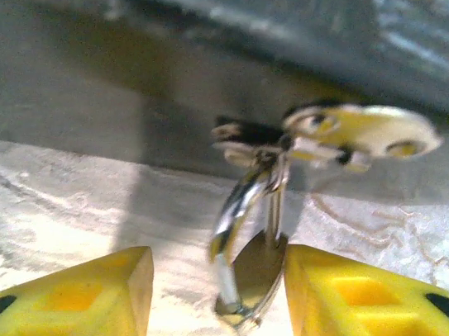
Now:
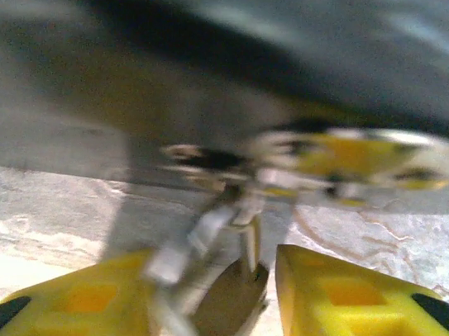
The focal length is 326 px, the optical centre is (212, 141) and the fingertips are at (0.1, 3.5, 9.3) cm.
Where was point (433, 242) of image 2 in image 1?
[439, 217]
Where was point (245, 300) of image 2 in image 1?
[272, 261]
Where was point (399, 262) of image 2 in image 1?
[408, 235]
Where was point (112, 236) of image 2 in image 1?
[155, 211]
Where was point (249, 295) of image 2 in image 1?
[275, 258]
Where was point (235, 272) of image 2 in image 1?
[260, 240]
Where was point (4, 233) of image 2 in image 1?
[67, 208]
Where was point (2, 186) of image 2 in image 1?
[63, 169]
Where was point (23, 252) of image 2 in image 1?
[83, 224]
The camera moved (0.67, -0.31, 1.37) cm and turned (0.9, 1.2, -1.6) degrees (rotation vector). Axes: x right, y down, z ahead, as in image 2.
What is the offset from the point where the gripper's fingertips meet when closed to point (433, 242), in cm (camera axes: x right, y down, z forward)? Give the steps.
Match in image 1: (439, 217)
Lens distortion: small
With the camera's turn undone = (439, 217) rotated by (-0.9, -1.2, 1.6) degrees = (428, 227)
Disparity in y = 227 - 242 = -15 px
Pixels from centre = 227 - 141 = 86 px
Depth = (focal length * move down - pixels from centre * move ahead) / disparity = (326 * (-0.31) - 86 * 1.37) / (-15) = (-101.06 - 117.82) / (-15) = -218.88 / (-15) = 14.6 cm
Right of the camera ~ 10.1 cm
Down from the camera ~ 4.6 cm
From the fingertips = (right, down, depth) - fingertips = (10.1, 4.6, 14.6) - (0.1, 3.5, 9.3) = (10.0, 1.1, 5.3) cm
Is that point where the fingertips would close? no
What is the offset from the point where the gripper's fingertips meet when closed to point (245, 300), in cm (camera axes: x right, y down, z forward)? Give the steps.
Match in image 1: (272, 261)
Lens distortion: small
With the camera's turn undone = (272, 261) rotated by (-0.9, -1.2, 1.6) degrees = (262, 268)
Disparity in y = 268 - 300 = -32 px
Pixels from centre = 268 - 141 = 127 px
Depth = (focal length * move down - pixels from centre * move ahead) / disparity = (326 * (-0.31) - 127 * 1.37) / (-32) = (-101.06 - 173.99) / (-32) = -275.05 / (-32) = 8.6 cm
Right of the camera = (x - centre x) * depth / focal length = (245 - 212) * 8.6 / 326 = 0.9 cm
Down from the camera = (y - centre y) * depth / focal length = (300 - 141) * 8.6 / 326 = 4.2 cm
From the fingertips = (right, down, depth) - fingertips = (0.9, 4.2, 8.6) - (0.1, 3.5, 9.3) = (0.8, 0.7, -0.7) cm
Is that point where the fingertips would close? yes
